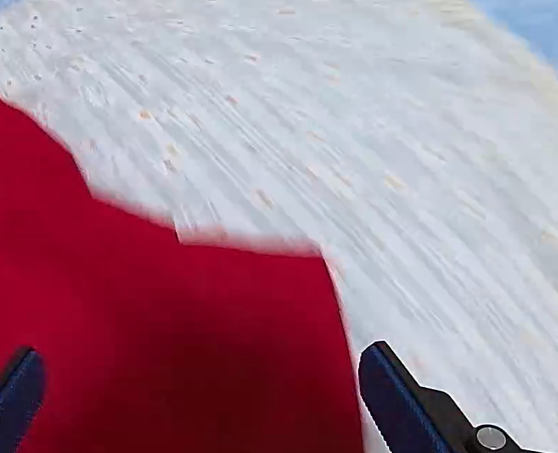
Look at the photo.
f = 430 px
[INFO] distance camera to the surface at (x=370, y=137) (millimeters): 239
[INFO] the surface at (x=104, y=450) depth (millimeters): 166
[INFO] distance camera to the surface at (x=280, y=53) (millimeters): 268
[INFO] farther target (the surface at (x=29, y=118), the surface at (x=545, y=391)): surface at (x=29, y=118)
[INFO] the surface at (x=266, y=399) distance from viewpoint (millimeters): 181
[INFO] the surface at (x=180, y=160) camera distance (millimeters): 236
